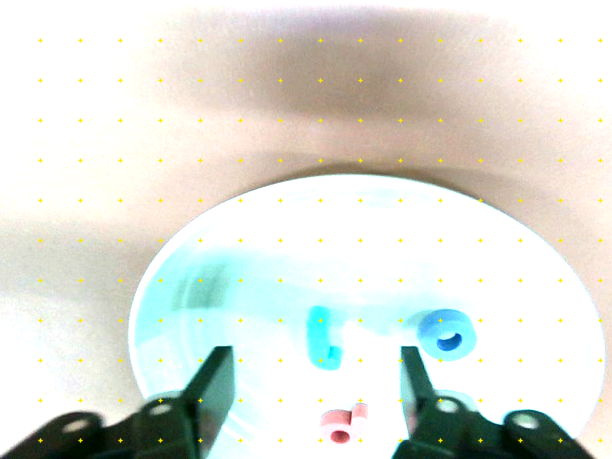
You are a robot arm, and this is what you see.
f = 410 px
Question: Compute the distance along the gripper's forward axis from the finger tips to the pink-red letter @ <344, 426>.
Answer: 1.7 in

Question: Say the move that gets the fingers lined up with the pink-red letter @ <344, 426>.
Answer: 0.5 in to the right; 2.1 in down

